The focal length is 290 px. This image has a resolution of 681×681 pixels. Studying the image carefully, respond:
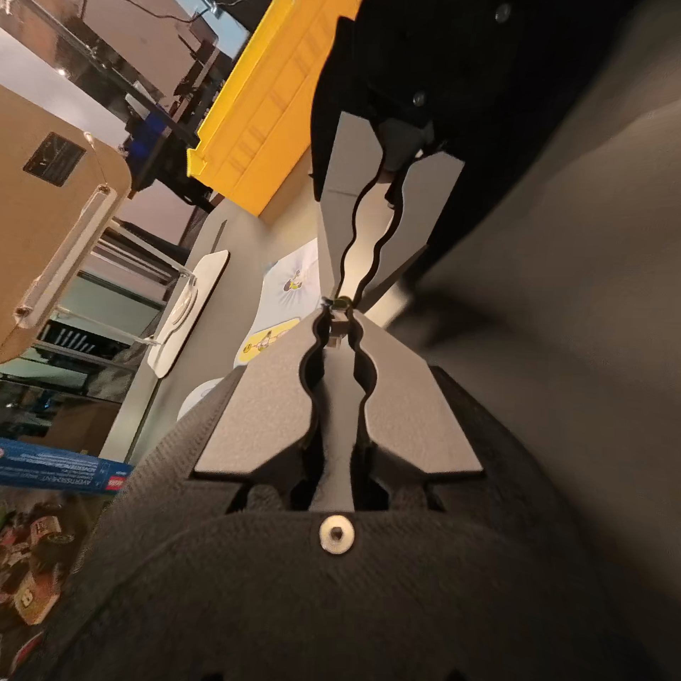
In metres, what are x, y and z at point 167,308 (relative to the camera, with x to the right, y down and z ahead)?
(-0.364, -0.068, 0.603)

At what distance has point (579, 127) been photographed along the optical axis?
145 mm

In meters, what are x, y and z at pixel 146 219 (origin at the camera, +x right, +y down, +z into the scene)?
(-3.073, -1.911, 4.521)

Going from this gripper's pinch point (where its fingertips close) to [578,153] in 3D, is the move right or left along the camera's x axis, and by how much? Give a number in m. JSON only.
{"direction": "right", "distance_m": 0.116}

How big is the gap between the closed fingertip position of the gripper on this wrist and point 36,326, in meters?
0.428

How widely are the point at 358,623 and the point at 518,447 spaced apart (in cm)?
5.2

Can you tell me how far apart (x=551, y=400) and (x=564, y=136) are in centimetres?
14.0

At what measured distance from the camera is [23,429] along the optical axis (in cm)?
460.4

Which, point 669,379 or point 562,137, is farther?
point 562,137

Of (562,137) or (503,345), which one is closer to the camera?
(503,345)

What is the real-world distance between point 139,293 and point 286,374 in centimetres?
449.8

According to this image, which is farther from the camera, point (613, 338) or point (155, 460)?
point (613, 338)

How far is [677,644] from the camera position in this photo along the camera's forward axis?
0.232 ft

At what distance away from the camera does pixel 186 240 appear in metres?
4.755

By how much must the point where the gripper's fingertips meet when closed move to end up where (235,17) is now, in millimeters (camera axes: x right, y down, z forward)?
(-573, -1747, 1409)

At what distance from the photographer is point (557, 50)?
170 millimetres

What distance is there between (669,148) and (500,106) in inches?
2.68

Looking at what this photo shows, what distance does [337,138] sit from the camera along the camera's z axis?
13.7cm

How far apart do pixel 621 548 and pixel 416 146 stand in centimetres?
18.3

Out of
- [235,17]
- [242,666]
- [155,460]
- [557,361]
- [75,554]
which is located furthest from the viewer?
[235,17]

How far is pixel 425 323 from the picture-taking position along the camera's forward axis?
159 millimetres

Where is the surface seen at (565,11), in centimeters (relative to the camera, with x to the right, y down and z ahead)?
(12.1, -17.7, 15.4)

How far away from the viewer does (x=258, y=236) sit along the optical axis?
403mm

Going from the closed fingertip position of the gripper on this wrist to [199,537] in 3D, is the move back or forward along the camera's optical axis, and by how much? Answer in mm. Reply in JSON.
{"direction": "back", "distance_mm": 103}

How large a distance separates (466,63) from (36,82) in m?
6.522

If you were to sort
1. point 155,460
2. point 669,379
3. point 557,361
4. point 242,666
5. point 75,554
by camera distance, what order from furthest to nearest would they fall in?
point 75,554
point 557,361
point 669,379
point 155,460
point 242,666

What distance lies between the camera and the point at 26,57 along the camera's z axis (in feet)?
12.554
